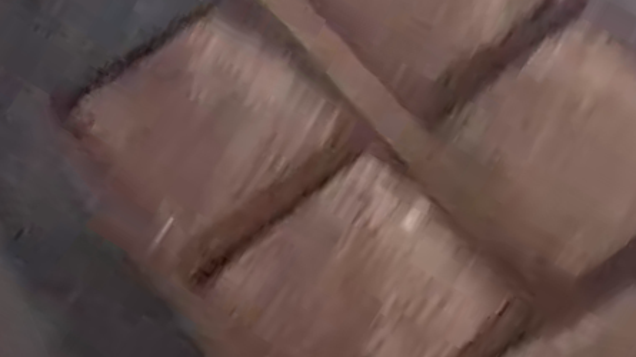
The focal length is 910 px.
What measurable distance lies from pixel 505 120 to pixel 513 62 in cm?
5.7

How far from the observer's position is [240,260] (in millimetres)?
728

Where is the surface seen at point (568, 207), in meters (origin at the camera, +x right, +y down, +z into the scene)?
(0.198, 0.023, 0.729)

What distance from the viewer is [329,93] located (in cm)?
77.9

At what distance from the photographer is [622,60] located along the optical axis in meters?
0.78

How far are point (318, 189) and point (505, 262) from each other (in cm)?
16.0

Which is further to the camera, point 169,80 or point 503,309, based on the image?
point 169,80

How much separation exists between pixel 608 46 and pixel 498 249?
0.21 metres

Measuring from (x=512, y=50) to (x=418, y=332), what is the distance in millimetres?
256

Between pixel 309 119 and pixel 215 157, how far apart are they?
86 millimetres

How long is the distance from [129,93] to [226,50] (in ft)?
0.30

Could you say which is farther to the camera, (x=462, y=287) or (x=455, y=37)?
(x=455, y=37)

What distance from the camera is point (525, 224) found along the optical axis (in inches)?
28.43

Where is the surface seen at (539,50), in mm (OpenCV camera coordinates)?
(188, -109, 782)

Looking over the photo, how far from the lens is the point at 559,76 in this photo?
77.2cm

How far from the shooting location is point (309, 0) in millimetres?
795

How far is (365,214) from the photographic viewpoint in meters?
0.74

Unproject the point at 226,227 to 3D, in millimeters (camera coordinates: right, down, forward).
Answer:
(-74, 40, 736)

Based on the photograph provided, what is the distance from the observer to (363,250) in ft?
2.40

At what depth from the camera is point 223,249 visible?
2.392 feet

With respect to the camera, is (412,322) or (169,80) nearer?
(412,322)
